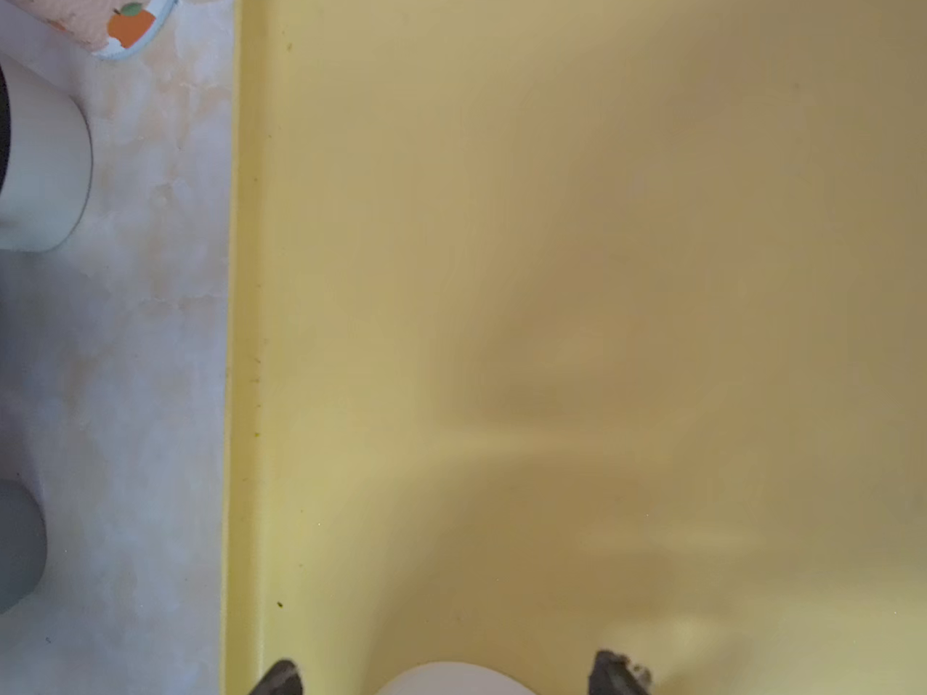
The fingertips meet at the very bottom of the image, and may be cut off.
Q: Which way should I jog the tool to line it up with the yellow tray @ (698, 303), left or right?
A: right
Q: Report the yellow tray @ (698, 303)'s offset above or below the gripper's aim line in the tool frame. Measure in millimetres.
A: up 54
Q: Lining up with the small can @ (112, 21) — what's the left/right and up/down move for the gripper, in millimetres?
A: left 121, up 125
Q: how far is the small can @ (112, 21) in front of gripper along the direction its pointing
Measure in millimetres. Digits only.
A: 163
Q: Find the distance between the yellow tray @ (698, 303) and the camera. Measure in millimetres. Digits only.
A: 121
